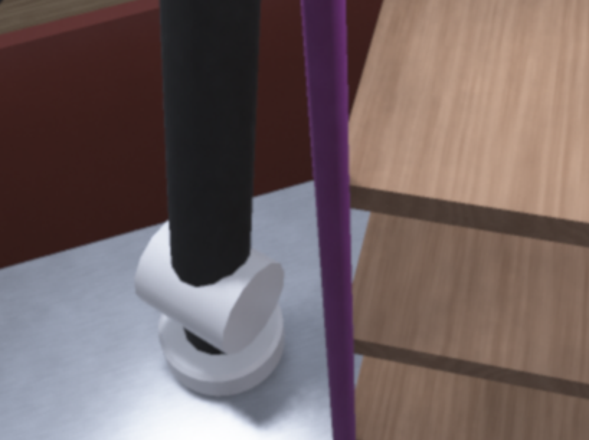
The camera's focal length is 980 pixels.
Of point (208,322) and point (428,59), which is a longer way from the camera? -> Of point (208,322) and point (428,59), the one sitting further away is point (208,322).
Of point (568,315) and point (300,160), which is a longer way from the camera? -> Of point (568,315) and point (300,160), the one sitting further away is point (300,160).
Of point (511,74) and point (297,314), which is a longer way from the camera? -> Of point (511,74) and point (297,314), the one sitting further away is point (297,314).
